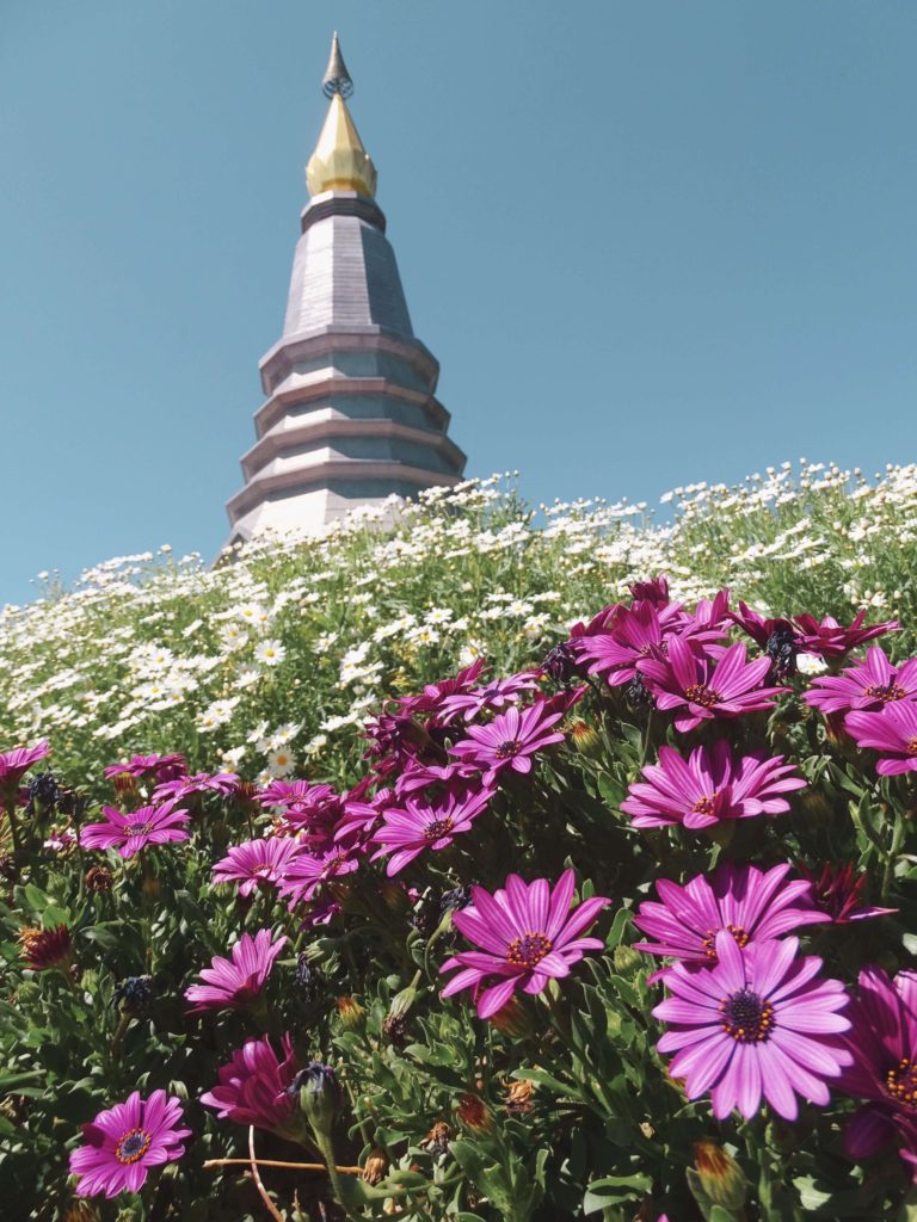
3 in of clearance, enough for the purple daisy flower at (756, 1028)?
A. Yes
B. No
A.
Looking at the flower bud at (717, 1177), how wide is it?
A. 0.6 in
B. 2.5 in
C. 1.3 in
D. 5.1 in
A.
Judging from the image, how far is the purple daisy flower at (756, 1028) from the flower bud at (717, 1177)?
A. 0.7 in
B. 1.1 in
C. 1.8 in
C.
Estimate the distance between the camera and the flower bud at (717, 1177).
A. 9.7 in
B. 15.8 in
A.
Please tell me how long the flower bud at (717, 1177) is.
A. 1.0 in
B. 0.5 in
A.
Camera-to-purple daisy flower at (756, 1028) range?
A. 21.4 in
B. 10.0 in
B.
